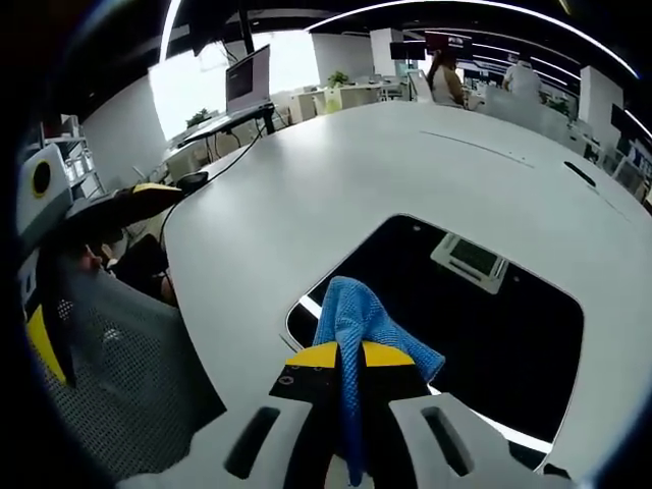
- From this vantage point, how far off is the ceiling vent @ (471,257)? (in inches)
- about 6.4 in
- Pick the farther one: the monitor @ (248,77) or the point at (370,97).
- the point at (370,97)
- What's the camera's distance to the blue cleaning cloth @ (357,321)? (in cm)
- about 11.2 cm
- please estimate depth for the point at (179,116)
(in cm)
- about 270.8 cm
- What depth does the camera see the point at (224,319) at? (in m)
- about 0.160 m
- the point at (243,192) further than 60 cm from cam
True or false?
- false
